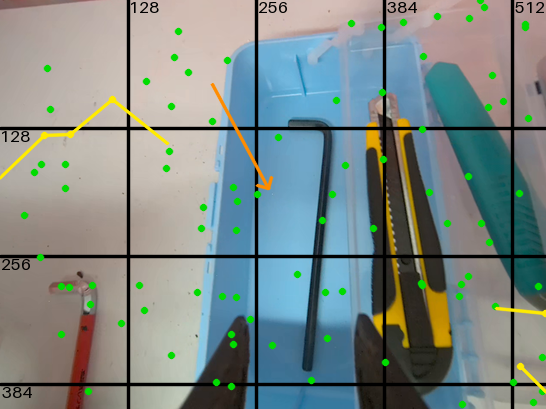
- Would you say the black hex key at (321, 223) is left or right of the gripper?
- Right
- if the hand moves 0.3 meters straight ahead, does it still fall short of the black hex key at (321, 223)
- No
